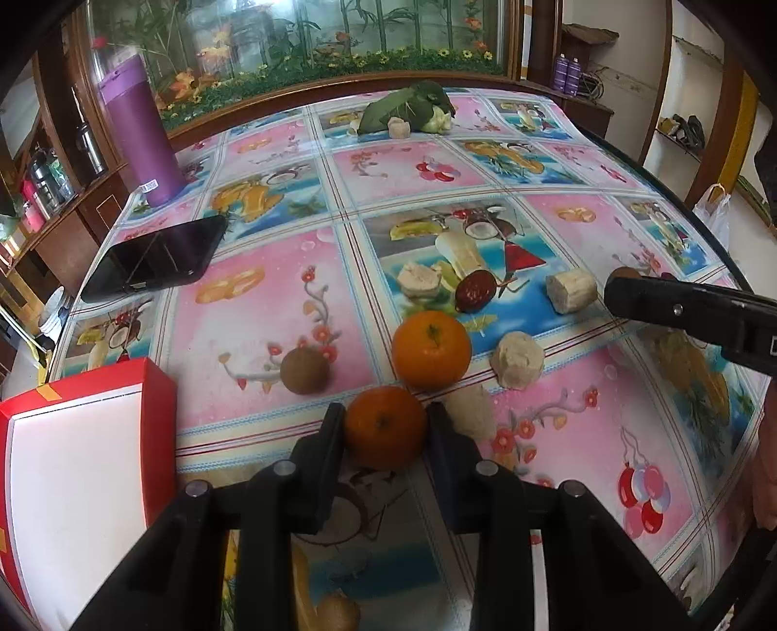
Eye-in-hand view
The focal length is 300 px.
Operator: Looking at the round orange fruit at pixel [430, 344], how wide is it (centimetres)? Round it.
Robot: 3 centimetres.
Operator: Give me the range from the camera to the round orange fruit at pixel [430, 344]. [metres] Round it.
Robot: 0.12 metres.
